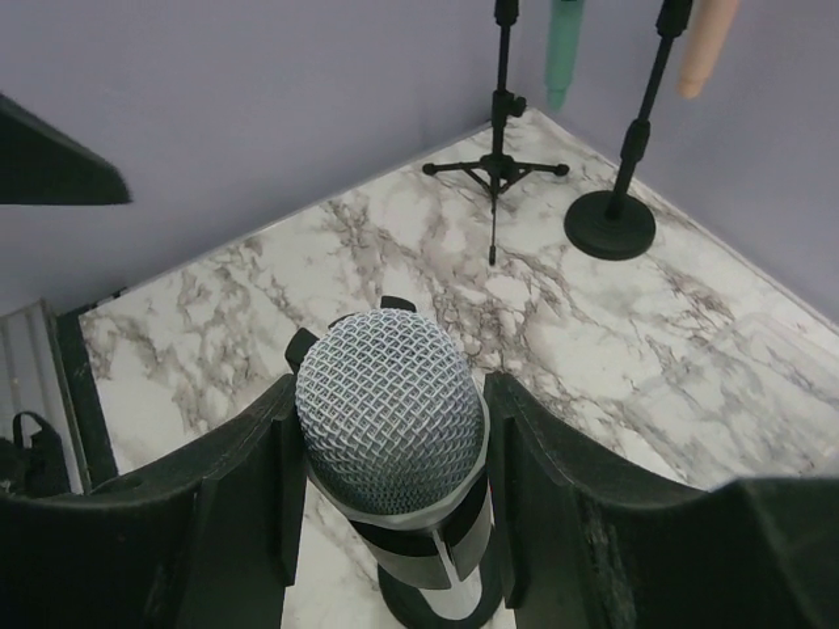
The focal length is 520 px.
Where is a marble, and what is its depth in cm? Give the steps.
Position in the image: (185, 350)
Edges: (136, 287), (798, 302)
Size in the image = √((798 - 136)² + (302 - 287)²) = 662 px
True size ≈ 78.3 cm
Distance = focal length × true size / size in the image = 520 × 78.3 / 662 = 61.5 cm
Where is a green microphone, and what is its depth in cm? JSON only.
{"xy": [566, 49], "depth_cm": 55.0}
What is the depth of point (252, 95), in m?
0.604
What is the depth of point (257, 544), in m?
0.084
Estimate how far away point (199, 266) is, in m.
0.658
